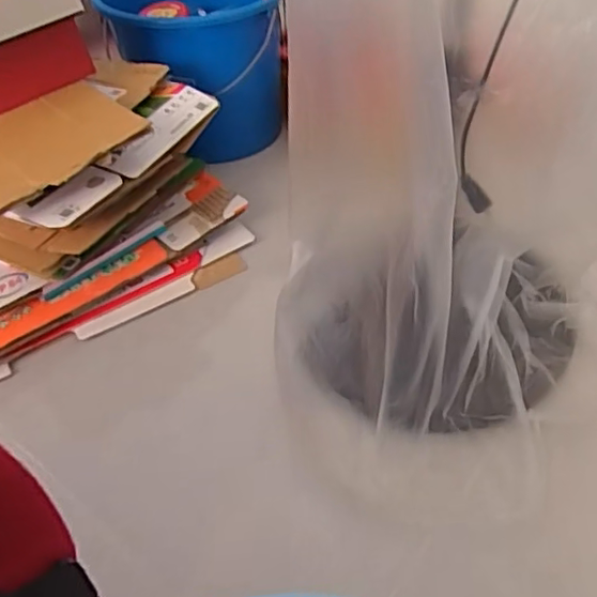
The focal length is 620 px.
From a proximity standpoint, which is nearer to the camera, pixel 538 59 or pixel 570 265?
pixel 538 59

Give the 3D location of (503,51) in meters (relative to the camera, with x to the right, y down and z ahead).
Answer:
(0.162, -0.194, 0.453)

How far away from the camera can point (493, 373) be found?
0.655 meters

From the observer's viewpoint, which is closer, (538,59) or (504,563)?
(538,59)

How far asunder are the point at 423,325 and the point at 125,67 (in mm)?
593

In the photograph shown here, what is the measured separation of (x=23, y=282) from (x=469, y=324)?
1.780 ft

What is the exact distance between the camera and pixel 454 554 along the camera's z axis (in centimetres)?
61.1

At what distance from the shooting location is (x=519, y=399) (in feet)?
2.148

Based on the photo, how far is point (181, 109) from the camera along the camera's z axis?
86.5 cm

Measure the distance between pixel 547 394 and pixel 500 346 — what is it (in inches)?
3.39

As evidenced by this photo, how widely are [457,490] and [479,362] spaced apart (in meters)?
0.135

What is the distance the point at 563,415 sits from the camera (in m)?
0.676

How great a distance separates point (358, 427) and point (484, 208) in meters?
0.268

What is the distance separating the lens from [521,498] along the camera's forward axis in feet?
2.012

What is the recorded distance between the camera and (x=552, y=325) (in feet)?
2.308

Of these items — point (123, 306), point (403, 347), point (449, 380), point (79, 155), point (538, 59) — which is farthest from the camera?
point (123, 306)

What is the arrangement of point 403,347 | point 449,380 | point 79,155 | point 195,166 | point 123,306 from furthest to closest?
1. point 195,166
2. point 123,306
3. point 79,155
4. point 449,380
5. point 403,347

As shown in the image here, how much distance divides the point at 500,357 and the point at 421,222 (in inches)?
8.79

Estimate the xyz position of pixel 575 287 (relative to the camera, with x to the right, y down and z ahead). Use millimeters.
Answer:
(343, -14, 718)

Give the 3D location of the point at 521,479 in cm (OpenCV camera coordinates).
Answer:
(23.3, 18.6, 62.3)

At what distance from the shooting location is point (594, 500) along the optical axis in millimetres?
632

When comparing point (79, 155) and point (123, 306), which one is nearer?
point (79, 155)

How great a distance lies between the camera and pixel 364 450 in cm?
64.1
